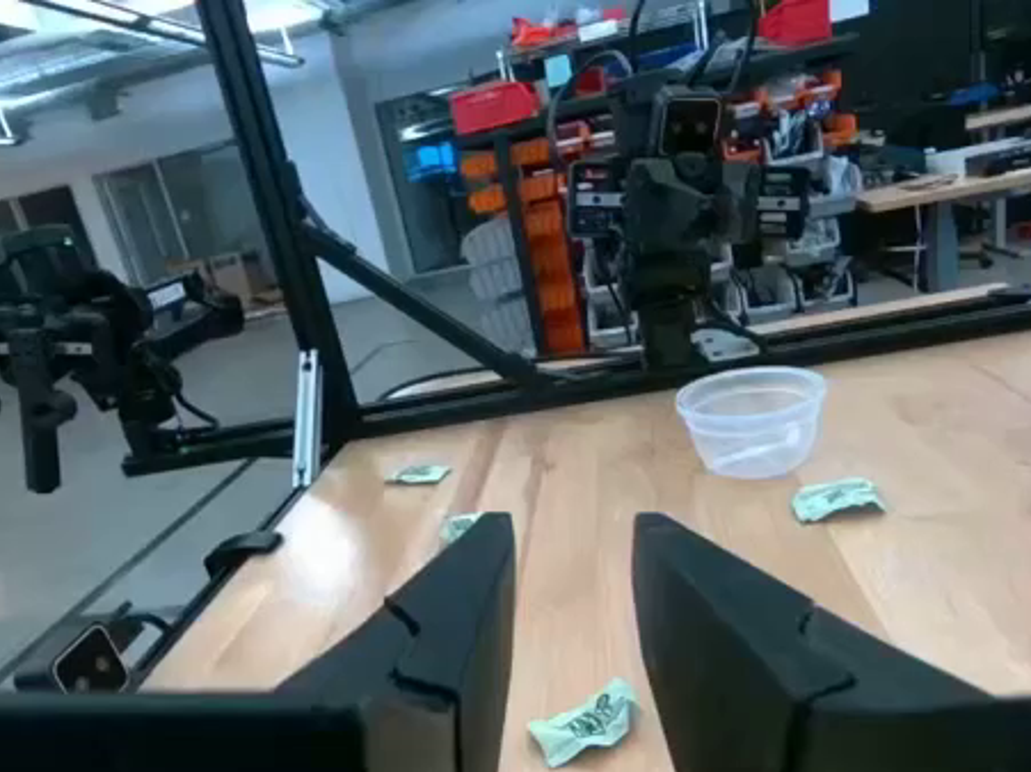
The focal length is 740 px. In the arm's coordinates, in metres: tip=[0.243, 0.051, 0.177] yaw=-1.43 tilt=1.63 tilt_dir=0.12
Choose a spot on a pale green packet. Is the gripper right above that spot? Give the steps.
Pale green packet: pixel (593, 722)
Where the gripper would land: below the image
Offset right in the image ≈ -0.009 m
Offset up in the image ≈ 0.178 m
Image right, in the arm's axes = (cos(yaw), sin(yaw)) = (cos(-1.43), sin(-1.43)) = (0.140, -0.990)
Image up, in the arm's axes = (-sin(yaw), cos(yaw)) = (0.990, 0.140)
Move = offset right * image right + offset up * image up = -0.009 * (0.140, -0.990) + 0.178 * (0.990, 0.140) = (0.175, 0.034) m
New position = tip + move = (0.243, 0.051) + (0.175, 0.034) = (0.418, 0.085) m
Length of the move = sqrt(0.175^2 + 0.034^2) = 0.178 m
Lined up (within 0.02 m)? 0.178 >= 0.02, so no
